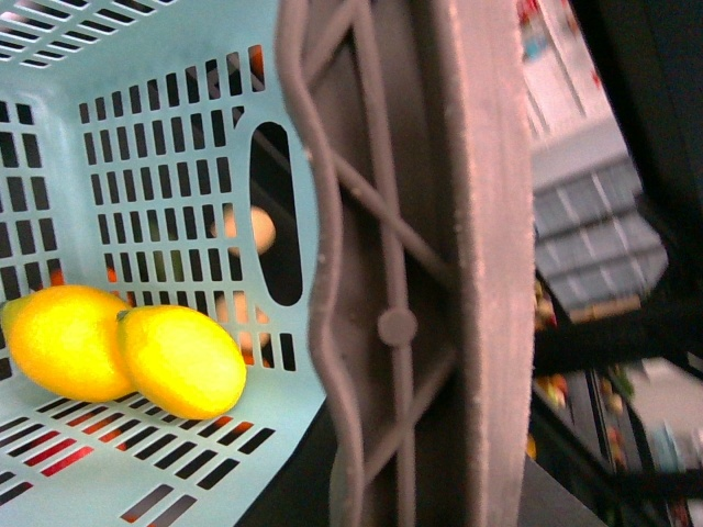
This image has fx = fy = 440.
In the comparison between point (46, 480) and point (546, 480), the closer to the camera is point (546, 480).
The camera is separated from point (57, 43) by 0.25 meters.
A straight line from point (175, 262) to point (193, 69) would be 0.12 meters long.
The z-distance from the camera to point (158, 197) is 0.29 meters.
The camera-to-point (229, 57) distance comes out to 0.25 meters.
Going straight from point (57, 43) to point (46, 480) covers 0.24 meters.
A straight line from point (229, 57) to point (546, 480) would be 0.26 meters long.
